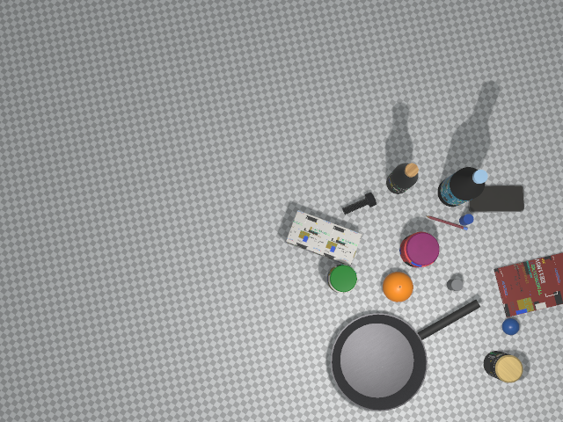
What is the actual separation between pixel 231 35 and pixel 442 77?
1.859ft

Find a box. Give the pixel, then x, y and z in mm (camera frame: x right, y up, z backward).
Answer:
[324,238], at (107, -69, -1951)

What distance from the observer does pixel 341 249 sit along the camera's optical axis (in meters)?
1.95

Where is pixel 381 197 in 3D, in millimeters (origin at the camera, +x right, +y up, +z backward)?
(258, 35, -2020)

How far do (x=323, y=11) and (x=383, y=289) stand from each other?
74.8 cm

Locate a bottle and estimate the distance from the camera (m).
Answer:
[402,178], 1.851 m

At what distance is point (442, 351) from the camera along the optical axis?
198.2 cm

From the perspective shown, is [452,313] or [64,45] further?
[64,45]

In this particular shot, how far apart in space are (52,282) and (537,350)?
1.25 m

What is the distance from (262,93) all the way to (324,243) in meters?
0.43

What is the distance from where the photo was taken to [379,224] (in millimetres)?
2013

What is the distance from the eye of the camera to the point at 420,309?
199.2 cm

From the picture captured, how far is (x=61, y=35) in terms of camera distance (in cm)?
206.6

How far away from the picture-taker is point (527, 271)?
198.9 centimetres

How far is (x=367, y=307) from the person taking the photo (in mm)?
1994

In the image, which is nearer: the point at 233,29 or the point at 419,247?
the point at 419,247

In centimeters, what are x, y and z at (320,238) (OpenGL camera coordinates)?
(9.8, -6.9, -195.1)

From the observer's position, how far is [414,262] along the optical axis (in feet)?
6.23
